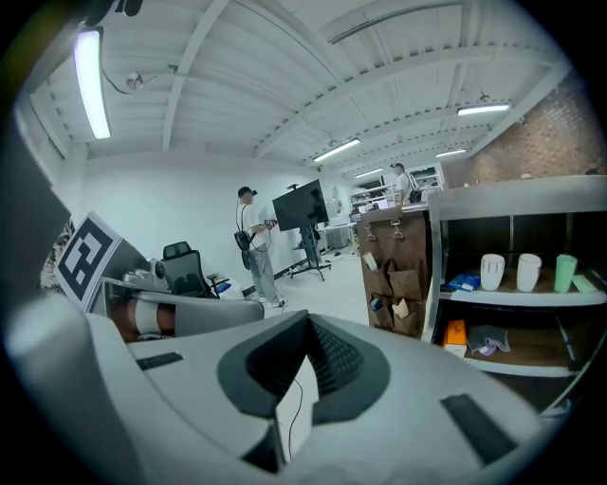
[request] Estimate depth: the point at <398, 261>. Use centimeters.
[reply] 44.3 cm
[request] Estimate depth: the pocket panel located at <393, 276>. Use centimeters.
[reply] 41.7 cm
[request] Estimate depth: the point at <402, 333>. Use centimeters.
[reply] 48.7 cm
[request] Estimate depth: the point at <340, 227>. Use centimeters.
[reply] 358.8 cm
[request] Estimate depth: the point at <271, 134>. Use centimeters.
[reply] 232.0 cm
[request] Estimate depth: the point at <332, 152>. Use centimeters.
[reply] 280.4 cm
